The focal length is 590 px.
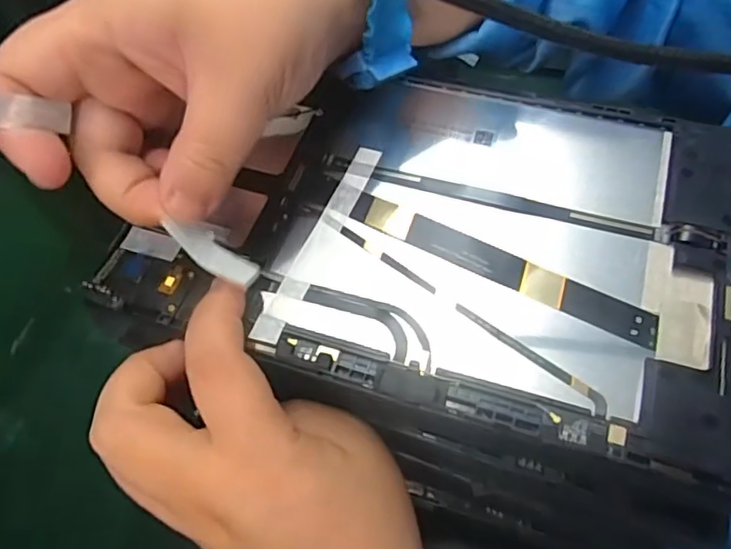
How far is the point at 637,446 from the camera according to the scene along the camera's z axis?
171 millimetres

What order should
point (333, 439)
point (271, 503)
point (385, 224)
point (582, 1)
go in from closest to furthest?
point (271, 503) < point (333, 439) < point (385, 224) < point (582, 1)

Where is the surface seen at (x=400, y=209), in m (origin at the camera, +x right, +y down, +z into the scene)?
(0.014, -0.025, 0.226)

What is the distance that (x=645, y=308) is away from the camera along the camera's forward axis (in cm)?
19.7

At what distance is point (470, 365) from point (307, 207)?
90 millimetres

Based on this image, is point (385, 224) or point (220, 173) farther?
point (385, 224)

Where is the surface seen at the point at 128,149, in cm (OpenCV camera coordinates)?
(-8.0, -4.2, 20.3)

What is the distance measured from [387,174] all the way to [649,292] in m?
0.108

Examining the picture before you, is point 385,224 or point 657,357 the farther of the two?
point 385,224

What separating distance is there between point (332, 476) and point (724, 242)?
6.20 inches

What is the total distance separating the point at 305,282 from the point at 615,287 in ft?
0.361

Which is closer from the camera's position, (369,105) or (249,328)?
(249,328)

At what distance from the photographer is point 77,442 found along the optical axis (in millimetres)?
339

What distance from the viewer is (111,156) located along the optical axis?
19.7 centimetres

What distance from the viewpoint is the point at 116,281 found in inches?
8.61

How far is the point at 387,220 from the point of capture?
8.85 inches

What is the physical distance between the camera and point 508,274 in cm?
20.9

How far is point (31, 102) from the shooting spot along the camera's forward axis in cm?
18.1

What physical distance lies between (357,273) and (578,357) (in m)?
0.082

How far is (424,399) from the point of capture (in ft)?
0.605

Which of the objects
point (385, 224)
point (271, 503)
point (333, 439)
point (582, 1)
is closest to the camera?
point (271, 503)

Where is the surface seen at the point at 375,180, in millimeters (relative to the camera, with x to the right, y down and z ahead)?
(4, -38, 236)
